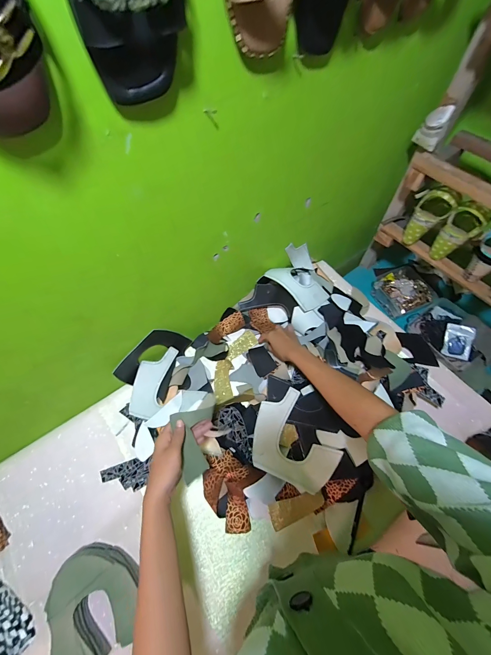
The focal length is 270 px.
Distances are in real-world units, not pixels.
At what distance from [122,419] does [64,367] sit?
201 millimetres

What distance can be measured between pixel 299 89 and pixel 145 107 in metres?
0.24

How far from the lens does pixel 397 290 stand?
2.971 ft

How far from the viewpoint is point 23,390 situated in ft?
1.64

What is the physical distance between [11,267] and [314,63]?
493mm

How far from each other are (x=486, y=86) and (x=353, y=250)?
20.21 inches

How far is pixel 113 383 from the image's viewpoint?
25.16 inches

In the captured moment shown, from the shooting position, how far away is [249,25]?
0.936 feet

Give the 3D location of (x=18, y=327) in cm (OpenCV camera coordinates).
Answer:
(-34.3, 0.0, 40.6)

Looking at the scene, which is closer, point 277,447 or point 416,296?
point 277,447

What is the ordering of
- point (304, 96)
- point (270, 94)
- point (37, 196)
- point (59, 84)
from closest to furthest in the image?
point (59, 84)
point (37, 196)
point (270, 94)
point (304, 96)

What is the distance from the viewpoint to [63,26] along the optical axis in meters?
0.22

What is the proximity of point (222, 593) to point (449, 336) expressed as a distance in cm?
86.4

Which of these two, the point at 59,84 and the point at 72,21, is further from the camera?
the point at 59,84

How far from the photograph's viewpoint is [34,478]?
0.59m

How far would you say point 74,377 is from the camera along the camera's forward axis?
559mm

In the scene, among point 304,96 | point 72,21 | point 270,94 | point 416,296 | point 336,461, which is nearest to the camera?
point 72,21

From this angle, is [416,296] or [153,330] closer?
[153,330]

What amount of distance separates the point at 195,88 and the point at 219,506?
0.69 metres

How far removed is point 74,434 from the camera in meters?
0.65

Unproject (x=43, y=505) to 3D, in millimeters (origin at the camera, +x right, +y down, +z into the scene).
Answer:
(-430, 378, 572)

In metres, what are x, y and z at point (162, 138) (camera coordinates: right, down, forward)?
(-0.102, -0.231, 0.329)

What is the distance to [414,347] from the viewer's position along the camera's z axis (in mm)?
735
